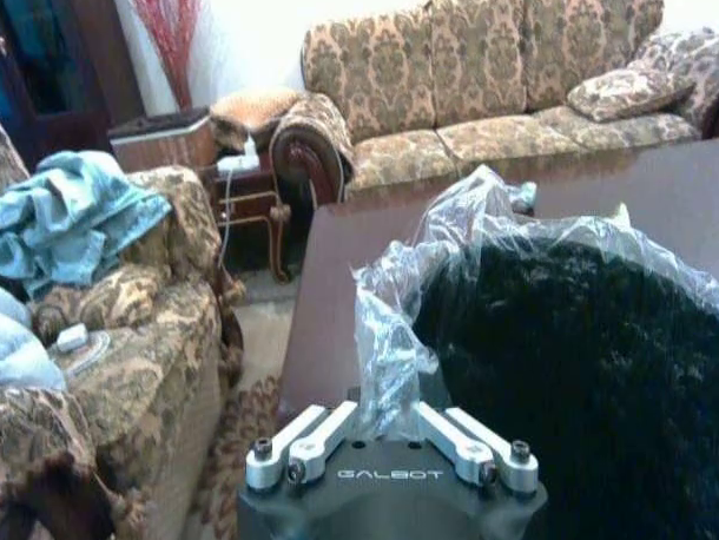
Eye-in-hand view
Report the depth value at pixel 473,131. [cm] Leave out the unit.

207.5

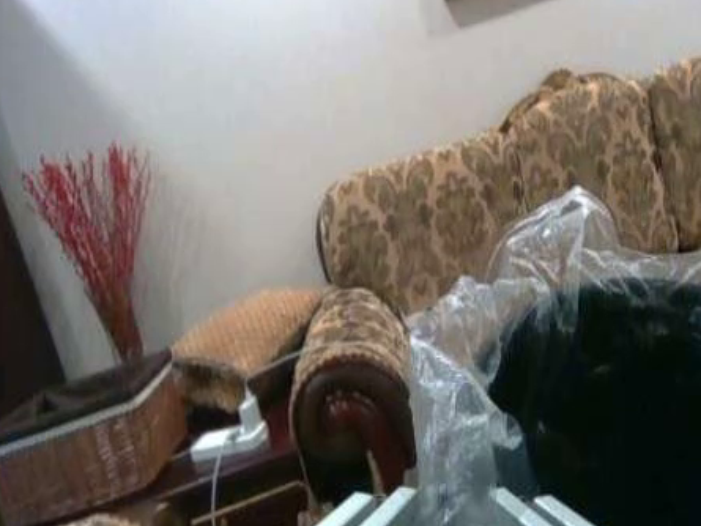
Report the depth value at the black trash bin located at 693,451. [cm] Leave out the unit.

24.7

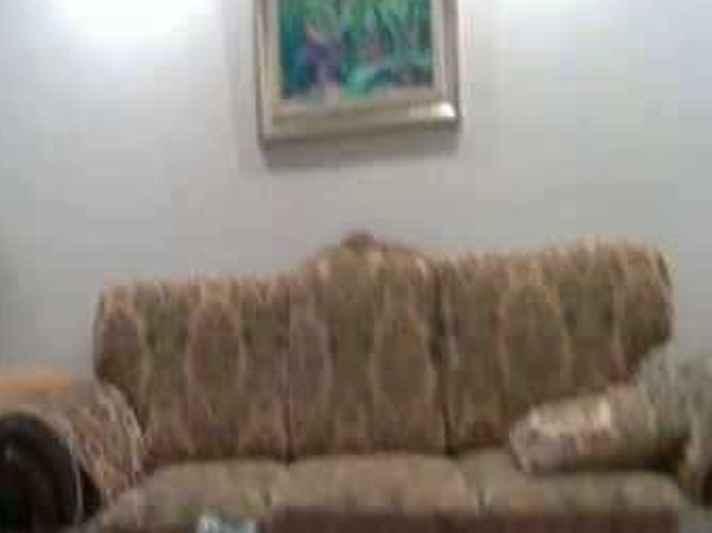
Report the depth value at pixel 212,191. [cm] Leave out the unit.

284.8

